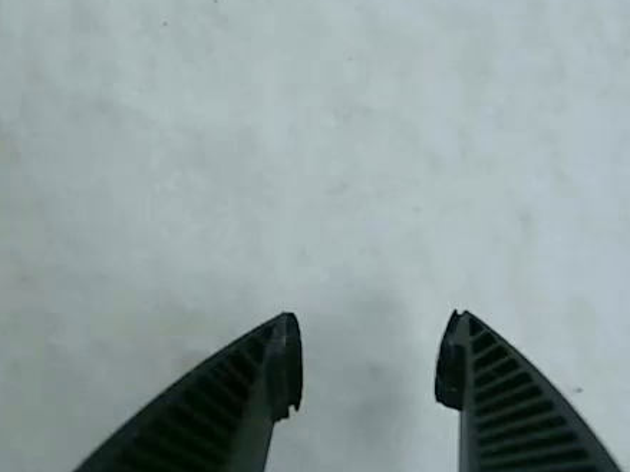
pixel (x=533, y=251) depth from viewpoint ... 21.8 centimetres
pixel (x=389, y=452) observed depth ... 20.6 centimetres
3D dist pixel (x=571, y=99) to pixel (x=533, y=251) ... 5.7 centimetres
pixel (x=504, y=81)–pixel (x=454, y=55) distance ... 2.0 centimetres
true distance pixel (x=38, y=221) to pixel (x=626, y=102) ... 20.3 centimetres
